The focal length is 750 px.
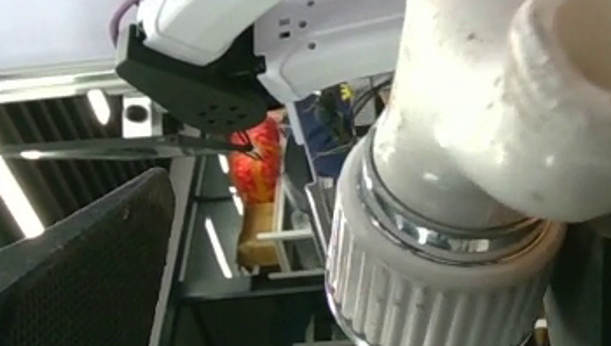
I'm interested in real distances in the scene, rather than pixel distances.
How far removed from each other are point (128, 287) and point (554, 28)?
8.5cm

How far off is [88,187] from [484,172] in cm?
448.3

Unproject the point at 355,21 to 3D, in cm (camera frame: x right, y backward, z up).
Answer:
(3.4, -50.3, 10.3)

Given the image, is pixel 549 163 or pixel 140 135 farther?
pixel 140 135

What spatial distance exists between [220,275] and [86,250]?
4816mm

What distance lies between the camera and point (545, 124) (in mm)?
65

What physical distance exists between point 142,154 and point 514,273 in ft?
3.010

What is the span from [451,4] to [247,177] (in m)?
4.715

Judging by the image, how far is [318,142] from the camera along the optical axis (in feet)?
2.658

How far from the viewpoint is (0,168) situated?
341.1 cm

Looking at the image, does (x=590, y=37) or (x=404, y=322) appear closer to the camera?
(x=590, y=37)

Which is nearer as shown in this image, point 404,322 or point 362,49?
point 404,322

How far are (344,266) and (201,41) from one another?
37.8 centimetres

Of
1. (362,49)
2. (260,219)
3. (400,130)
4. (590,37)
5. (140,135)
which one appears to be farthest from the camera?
(260,219)

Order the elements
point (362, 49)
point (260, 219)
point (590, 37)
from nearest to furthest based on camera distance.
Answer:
1. point (590, 37)
2. point (362, 49)
3. point (260, 219)

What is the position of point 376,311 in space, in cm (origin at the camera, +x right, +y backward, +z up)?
(1.1, -11.6, -2.1)

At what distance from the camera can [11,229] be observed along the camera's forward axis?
356.5cm

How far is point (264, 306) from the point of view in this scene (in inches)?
191.82

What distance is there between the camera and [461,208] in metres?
0.098

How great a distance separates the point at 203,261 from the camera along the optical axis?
4.865 meters

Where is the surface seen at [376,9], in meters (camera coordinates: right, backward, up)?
(0.049, -0.504, 0.112)

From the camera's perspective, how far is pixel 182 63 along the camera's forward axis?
49.6 cm

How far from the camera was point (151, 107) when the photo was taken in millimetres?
944
